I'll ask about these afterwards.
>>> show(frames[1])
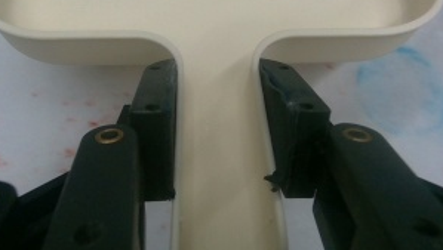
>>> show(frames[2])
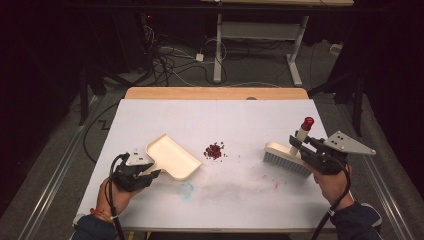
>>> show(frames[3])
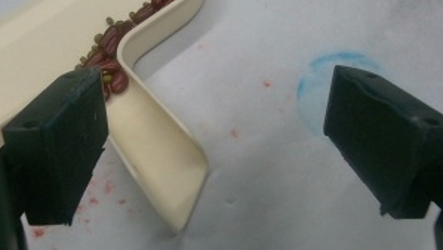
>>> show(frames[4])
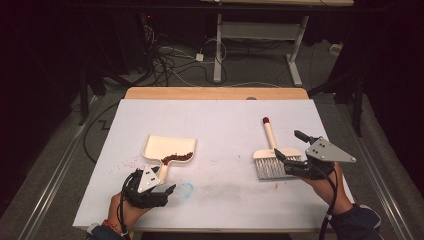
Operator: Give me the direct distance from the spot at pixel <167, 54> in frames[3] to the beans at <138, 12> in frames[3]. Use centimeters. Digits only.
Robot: 3.4
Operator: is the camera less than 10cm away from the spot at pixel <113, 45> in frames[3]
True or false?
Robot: false
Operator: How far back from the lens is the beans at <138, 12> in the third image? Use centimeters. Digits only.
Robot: 17.8
